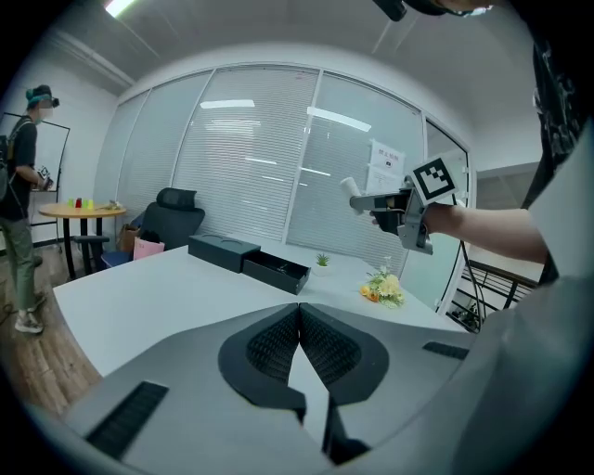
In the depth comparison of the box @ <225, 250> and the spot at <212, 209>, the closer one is the box @ <225, 250>.
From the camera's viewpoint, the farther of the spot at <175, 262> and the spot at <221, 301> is the spot at <175, 262>.
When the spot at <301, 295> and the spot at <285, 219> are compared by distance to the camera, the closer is the spot at <301, 295>.
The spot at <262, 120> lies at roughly 0.93 m from the camera.
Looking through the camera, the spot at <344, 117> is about 0.95 m away.
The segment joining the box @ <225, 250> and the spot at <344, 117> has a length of 1.34 m.
